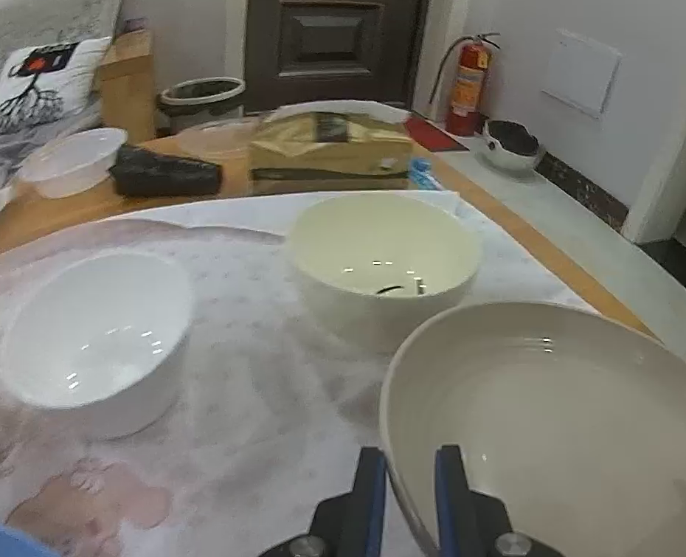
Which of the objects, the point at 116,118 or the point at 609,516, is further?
the point at 116,118

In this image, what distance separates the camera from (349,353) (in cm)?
26.1

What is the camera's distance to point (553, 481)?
0.151 metres

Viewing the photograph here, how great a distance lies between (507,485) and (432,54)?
1.999m

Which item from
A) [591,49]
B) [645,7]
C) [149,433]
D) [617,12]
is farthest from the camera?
[591,49]

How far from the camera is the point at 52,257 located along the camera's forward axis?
1.069 feet

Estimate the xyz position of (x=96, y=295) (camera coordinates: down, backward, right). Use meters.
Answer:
(0.005, -0.244, -0.149)

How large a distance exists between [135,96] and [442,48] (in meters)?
1.387

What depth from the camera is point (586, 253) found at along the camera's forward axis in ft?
3.812

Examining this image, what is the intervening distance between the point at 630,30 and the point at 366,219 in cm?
137.6

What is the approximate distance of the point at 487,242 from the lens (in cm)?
35.6

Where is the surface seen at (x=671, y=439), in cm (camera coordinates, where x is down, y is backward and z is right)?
(6.9, -15.4, 14.8)

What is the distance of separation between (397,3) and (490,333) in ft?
6.526

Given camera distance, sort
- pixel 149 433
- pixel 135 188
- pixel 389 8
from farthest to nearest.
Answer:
1. pixel 389 8
2. pixel 135 188
3. pixel 149 433

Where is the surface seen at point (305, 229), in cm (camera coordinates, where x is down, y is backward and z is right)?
(-3.0, -27.4, -2.3)

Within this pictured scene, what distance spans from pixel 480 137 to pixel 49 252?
179.7 centimetres

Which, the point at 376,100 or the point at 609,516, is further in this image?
the point at 376,100

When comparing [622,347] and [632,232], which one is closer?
[622,347]

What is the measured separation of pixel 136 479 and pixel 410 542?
135mm

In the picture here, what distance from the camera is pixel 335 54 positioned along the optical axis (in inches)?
70.45

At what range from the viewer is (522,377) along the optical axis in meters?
0.185

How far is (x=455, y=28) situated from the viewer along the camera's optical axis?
5.512 ft

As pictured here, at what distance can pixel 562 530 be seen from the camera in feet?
0.435
